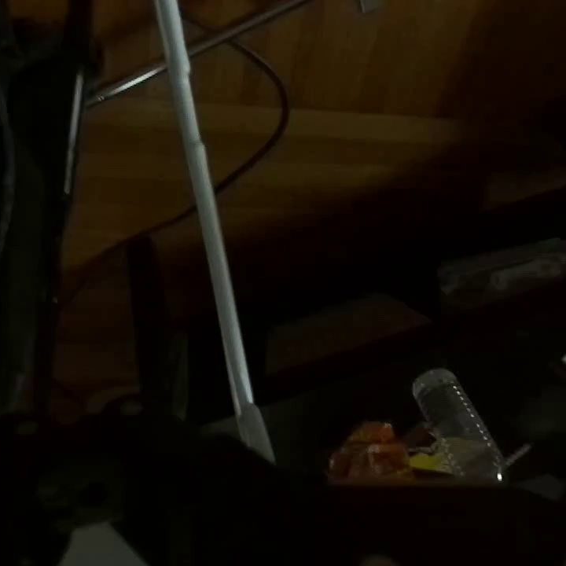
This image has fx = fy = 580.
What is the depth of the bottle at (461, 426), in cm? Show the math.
Physical size: about 6.4 cm
Edges: (437, 441), (479, 417)
Size in pixels = sqrt((479 - 437)^2 + (441 - 417)^2) = 48 px
Distance from the camera = focal length * physical size / size in pixels = 580 * 6.4 / 48 = 77.3 cm
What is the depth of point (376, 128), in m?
1.039
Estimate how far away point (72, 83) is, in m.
0.778
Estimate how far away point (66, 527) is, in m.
0.112
